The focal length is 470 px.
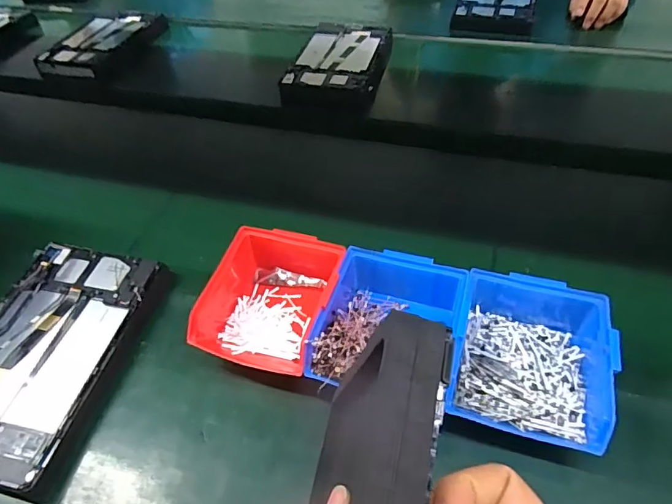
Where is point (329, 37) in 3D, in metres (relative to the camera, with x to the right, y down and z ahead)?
(-0.012, -0.403, 0.888)

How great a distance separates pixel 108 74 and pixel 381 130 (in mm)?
544

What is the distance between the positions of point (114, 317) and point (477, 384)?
0.36 meters

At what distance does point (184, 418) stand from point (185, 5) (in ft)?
3.96

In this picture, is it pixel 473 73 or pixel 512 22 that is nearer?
pixel 512 22

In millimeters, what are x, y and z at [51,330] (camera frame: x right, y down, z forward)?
(-286, 78, 475)

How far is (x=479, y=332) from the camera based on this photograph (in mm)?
454

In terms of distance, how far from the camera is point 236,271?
52.7 cm

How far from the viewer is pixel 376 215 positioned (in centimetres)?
102.4

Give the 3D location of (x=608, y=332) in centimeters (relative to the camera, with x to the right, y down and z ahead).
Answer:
(22.7, 6.7, 39.4)

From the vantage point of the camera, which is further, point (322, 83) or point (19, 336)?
point (322, 83)

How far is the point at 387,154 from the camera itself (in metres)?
0.98

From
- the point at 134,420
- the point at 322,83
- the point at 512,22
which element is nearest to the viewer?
the point at 134,420

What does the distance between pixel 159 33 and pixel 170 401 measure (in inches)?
33.69

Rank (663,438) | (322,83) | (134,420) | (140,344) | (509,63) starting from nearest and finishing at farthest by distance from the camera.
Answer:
(663,438) < (134,420) < (140,344) < (322,83) < (509,63)

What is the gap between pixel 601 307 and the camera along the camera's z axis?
41.4 centimetres

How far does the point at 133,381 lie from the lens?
1.551 ft

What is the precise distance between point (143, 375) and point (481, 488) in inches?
15.23

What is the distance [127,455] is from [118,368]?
0.09 metres

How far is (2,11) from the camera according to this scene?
1.04 m

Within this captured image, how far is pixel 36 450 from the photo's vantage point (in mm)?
399

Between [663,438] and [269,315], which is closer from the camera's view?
[663,438]

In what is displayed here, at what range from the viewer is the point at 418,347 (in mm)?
176
